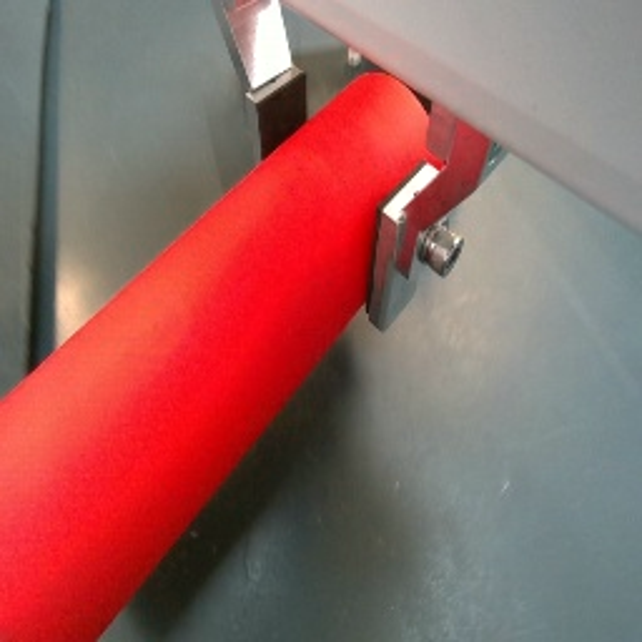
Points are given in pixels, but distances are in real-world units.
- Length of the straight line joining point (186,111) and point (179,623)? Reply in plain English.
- Roughly 0.214 metres in a straight line.
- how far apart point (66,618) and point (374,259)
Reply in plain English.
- approx 0.114 metres
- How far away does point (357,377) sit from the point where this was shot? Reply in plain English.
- 0.173 metres.
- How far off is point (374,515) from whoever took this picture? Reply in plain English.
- Looks like 0.148 metres.
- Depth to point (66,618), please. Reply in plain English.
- Maybe 0.093 metres.
